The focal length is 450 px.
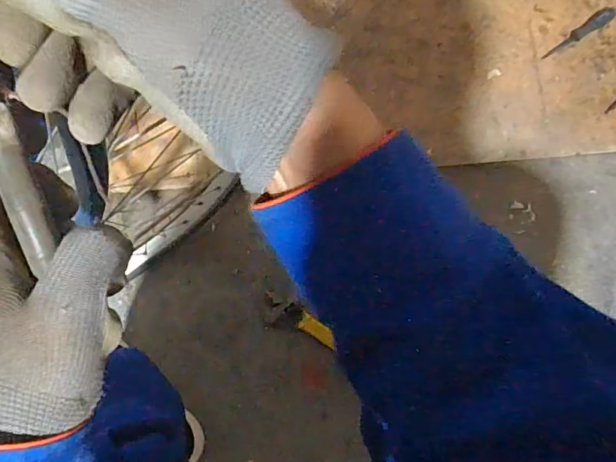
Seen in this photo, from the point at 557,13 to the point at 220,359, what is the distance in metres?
0.826

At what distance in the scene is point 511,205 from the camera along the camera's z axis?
0.800 meters

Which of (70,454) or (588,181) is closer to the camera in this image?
(70,454)

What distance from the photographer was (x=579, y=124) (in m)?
0.777

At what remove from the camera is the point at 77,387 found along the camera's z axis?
0.169 metres

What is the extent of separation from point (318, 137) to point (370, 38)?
735 mm

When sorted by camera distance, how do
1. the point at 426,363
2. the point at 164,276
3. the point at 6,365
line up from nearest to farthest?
the point at 6,365 < the point at 426,363 < the point at 164,276

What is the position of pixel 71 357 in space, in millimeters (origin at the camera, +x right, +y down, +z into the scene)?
(-90, 48, 164)

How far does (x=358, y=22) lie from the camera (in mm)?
817

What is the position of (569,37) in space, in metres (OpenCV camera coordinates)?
(0.438, -0.327, 0.817)

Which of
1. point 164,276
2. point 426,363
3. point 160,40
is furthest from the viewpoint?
point 164,276

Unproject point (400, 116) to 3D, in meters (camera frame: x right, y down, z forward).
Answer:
(0.151, -0.192, 0.784)

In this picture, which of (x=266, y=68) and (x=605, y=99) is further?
(x=605, y=99)

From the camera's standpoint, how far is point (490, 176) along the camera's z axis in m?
0.788

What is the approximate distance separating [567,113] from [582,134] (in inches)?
1.65

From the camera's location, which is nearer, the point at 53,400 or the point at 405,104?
the point at 53,400

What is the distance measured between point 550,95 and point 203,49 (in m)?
0.804

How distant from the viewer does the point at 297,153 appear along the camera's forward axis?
0.158 meters

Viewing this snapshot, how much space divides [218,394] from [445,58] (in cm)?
68.7

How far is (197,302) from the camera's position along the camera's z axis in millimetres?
752

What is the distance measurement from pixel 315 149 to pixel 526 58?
79.2cm

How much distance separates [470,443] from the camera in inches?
8.95

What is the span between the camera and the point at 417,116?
2.604 feet
